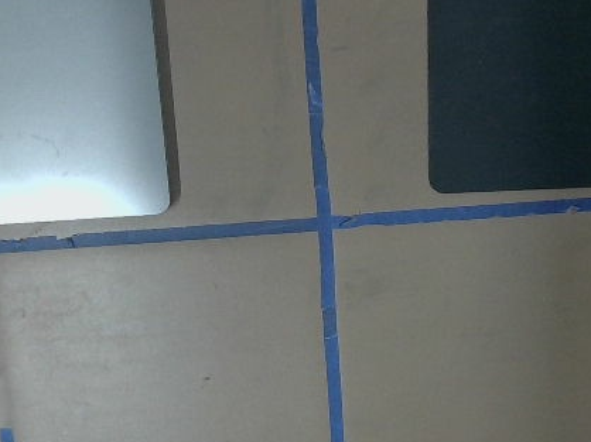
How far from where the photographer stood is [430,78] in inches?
17.62

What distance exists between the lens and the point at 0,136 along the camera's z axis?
45.2 cm

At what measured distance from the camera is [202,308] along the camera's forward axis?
18.68 inches

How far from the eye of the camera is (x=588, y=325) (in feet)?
1.56

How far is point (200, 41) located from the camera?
446 millimetres

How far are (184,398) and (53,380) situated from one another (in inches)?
3.82

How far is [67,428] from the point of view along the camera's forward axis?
48.9 centimetres

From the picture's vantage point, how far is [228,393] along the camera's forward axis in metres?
0.48

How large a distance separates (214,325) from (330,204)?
122mm

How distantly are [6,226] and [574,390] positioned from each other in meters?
0.43

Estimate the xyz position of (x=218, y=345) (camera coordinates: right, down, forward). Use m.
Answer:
(-0.056, 0.091, 0.479)

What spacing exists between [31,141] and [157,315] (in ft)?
0.49

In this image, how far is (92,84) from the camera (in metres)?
0.45

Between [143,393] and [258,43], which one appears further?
[143,393]

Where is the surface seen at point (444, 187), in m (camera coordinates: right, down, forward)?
(0.105, -0.024, 0.459)

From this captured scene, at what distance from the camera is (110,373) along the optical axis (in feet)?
1.58

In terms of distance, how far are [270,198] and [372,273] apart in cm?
9.1

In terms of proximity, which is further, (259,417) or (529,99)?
(259,417)

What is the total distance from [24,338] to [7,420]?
0.07 meters

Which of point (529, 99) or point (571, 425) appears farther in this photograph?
point (571, 425)

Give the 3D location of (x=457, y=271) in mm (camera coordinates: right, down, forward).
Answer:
(117, 37, 469)
